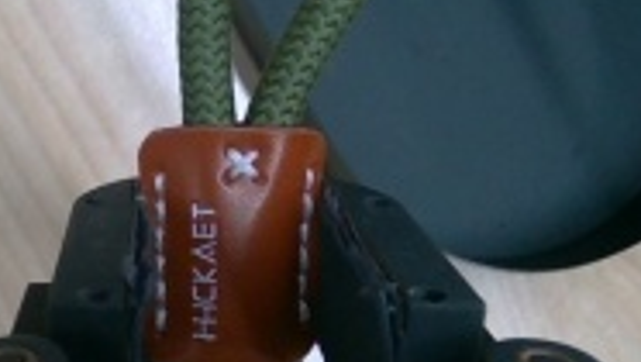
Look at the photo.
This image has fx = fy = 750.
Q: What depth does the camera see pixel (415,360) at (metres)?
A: 0.077 metres.
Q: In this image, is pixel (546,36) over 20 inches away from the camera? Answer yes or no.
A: No.
